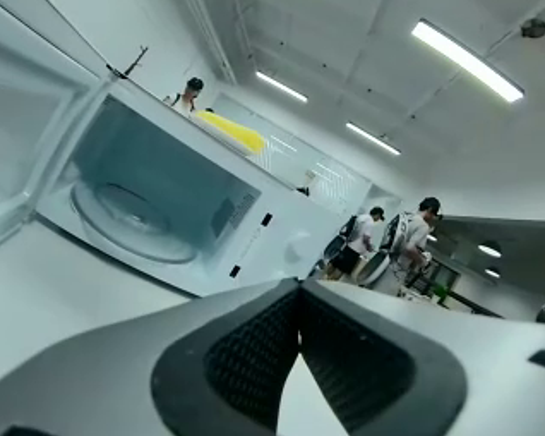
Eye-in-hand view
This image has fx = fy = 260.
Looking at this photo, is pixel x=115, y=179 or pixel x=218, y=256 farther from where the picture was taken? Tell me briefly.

Pixel x=115, y=179 is farther.

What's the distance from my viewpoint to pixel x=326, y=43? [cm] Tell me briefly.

Close to 351 centimetres.

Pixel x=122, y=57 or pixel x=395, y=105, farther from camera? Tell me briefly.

That would be pixel x=395, y=105.

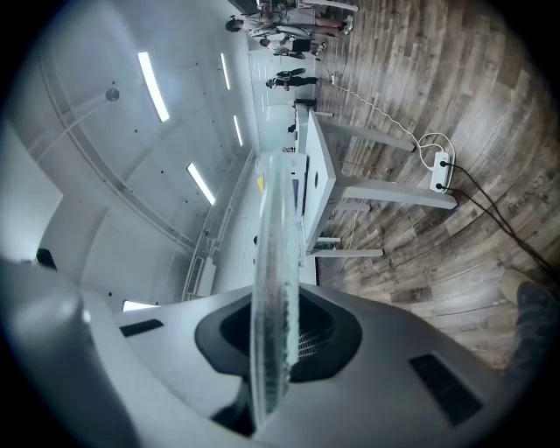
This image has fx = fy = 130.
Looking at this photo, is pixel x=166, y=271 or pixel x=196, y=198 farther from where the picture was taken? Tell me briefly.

Pixel x=196, y=198 is farther.

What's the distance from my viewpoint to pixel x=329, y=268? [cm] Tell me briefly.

Close to 236 centimetres.

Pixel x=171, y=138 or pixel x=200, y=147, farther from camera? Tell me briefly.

That would be pixel x=200, y=147.

